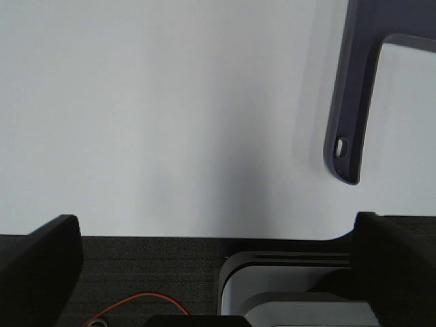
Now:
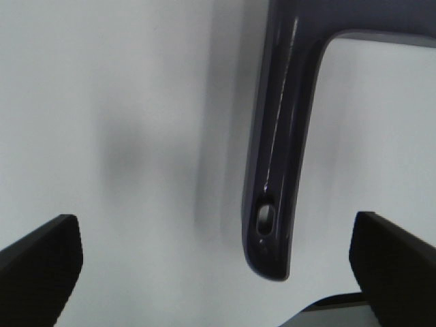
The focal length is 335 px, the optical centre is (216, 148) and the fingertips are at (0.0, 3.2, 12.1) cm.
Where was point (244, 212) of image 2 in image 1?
[328, 144]
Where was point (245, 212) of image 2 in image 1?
[330, 143]
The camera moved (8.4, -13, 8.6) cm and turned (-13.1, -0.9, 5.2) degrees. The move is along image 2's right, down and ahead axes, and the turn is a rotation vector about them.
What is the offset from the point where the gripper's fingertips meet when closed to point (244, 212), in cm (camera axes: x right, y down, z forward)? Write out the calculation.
Same point in image 1: (328, 144)
Lens distortion: small
Without the rotation = (328, 144) rotated by (13.1, 0.9, -5.2) degrees = (333, 55)
Shift in y = 55 - 212 = -157 px
Pixels from centre = 55 - 148 = -93 px
Depth = (focal length * move down - pixels from centre * move ahead) / shift = (335 * (-13) - (-93) * 8.6) / (-157) = (-4355 - (-799.8)) / (-157) = -3555.2 / (-157) = 22.6 cm
Right of the camera = (x - centre x) * depth / focal length = (244 - 216) * 22.6 / 335 = 1.9 cm
Down from the camera = (y - centre y) * depth / focal length = (212 - 148) * 22.6 / 335 = 4.3 cm
From the fingertips = (right, down, depth) - fingertips = (1.9, 4.3, 22.6) - (0.0, 3.2, 12.1) = (1.9, 1.1, 10.5) cm
Between the fingers? no
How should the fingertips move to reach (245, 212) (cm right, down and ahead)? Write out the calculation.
Same point in image 1: (330, 143)
Lens distortion: small
Without the rotation = (330, 143) rotated by (13.1, 0.9, -5.2) degrees = (335, 53)
Shift in y = 53 - 212 = -159 px
Pixels from centre = 53 - 148 = -95 px
Depth = (focal length * move down - pixels from centre * move ahead) / shift = (335 * (-13) - (-95) * 8.6) / (-159) = (-4355 - (-817)) / (-159) = -3538 / (-159) = 22.3 cm
Right of the camera = (x - centre x) * depth / focal length = (245 - 216) * 22.3 / 335 = 1.9 cm
Down from the camera = (y - centre y) * depth / focal length = (212 - 148) * 22.3 / 335 = 4.3 cm
From the fingertips = (right, down, depth) - fingertips = (1.9, 4.3, 22.3) - (0.0, 3.2, 12.1) = (1.9, 1.1, 10.2) cm
Between the fingers? no
